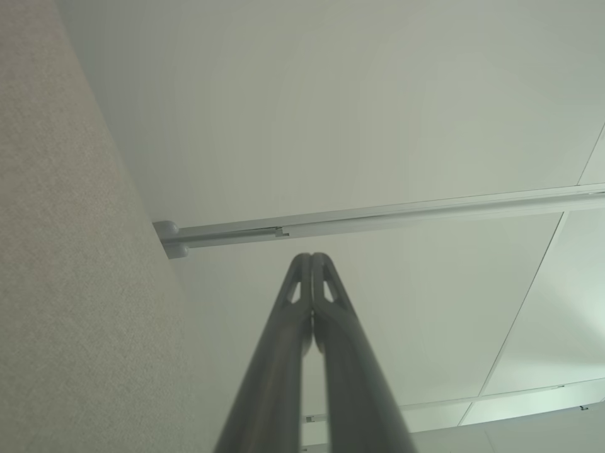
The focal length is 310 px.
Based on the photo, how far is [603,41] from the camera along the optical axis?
383 mm

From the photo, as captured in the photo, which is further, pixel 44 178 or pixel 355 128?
pixel 355 128

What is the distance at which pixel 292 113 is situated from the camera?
0.448m

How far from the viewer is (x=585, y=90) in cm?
41.8

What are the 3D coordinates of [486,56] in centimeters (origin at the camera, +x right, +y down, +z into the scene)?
(24.5, -22.7, 39.2)

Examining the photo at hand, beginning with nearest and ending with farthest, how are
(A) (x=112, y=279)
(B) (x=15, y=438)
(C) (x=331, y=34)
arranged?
(B) (x=15, y=438), (A) (x=112, y=279), (C) (x=331, y=34)

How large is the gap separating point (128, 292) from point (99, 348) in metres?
0.053

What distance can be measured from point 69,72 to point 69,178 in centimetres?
7.9

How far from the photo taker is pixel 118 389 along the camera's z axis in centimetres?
23.0

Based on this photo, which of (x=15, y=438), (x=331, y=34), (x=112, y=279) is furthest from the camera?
(x=331, y=34)

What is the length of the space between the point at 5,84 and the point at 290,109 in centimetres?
33.1

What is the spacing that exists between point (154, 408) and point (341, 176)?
1.219 ft

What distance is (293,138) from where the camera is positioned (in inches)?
18.26

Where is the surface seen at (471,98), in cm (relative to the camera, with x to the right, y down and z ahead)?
(23.6, -18.0, 41.8)

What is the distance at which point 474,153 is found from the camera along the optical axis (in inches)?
18.08

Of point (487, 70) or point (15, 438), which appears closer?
point (15, 438)

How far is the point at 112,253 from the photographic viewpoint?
242 mm

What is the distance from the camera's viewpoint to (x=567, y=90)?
41.7cm

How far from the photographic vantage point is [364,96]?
42.6 centimetres

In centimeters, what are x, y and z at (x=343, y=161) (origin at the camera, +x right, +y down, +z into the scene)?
(6.3, -9.9, 47.4)

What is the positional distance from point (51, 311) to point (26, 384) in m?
0.039

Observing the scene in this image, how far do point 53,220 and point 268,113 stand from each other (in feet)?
1.073
